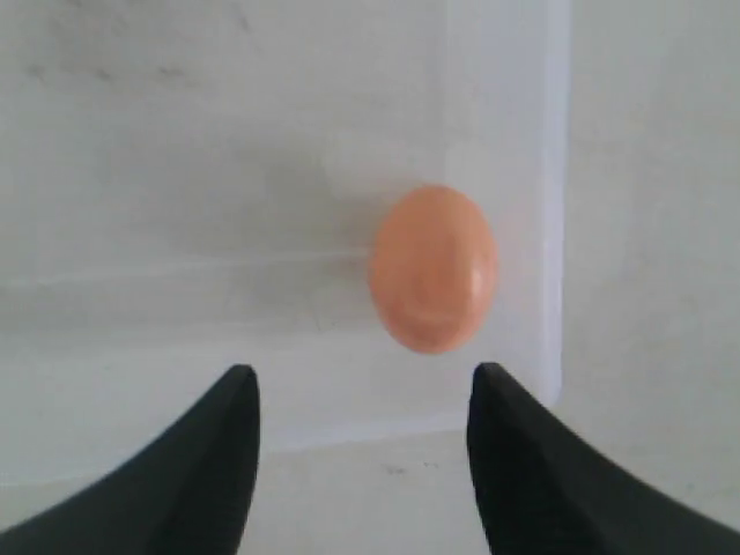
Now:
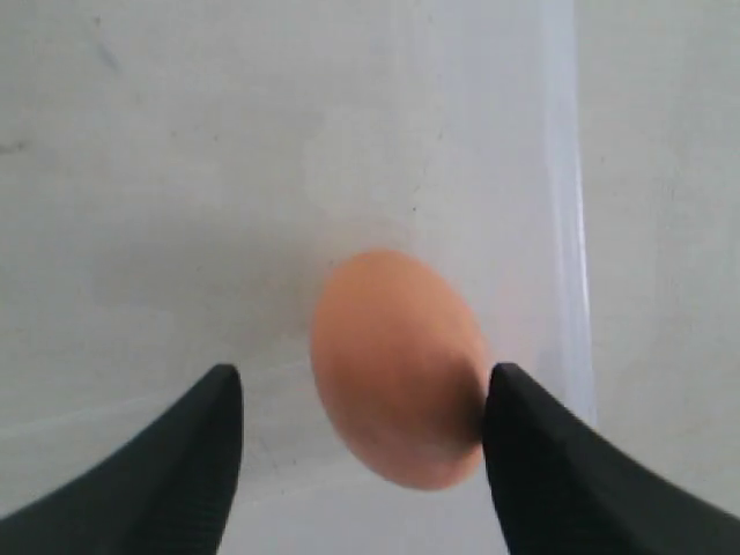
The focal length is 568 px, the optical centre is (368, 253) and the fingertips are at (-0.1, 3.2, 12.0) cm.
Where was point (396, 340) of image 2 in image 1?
[439, 250]
